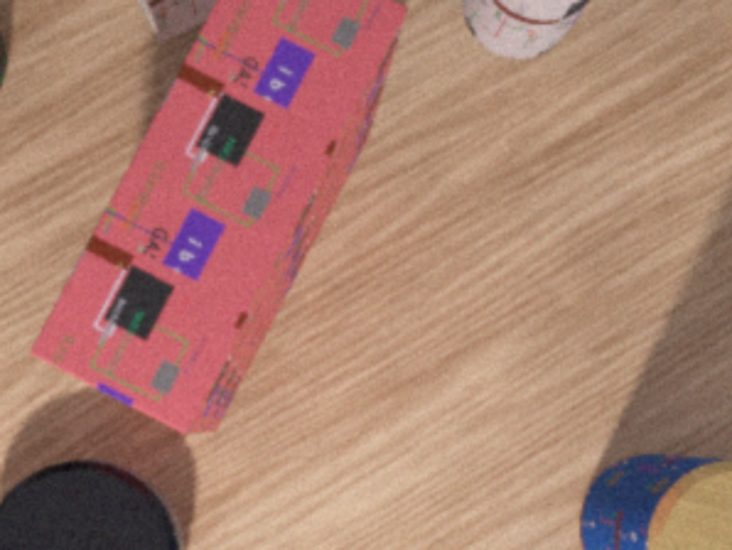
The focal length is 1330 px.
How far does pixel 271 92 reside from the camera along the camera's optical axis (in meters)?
0.42

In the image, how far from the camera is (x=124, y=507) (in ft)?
1.84

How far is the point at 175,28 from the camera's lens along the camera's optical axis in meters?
0.61

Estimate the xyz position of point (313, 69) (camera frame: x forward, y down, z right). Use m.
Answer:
(0.427, -0.065, -0.017)

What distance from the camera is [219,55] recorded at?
42.5cm

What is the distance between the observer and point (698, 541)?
0.49m

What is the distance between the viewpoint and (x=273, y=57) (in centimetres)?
42.6

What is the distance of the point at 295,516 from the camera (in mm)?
601

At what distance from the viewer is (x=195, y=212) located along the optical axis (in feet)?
1.38

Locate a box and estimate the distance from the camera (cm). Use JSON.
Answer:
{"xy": [227, 190], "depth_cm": 42.1}

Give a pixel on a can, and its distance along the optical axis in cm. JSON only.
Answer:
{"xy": [703, 541], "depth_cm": 48.9}
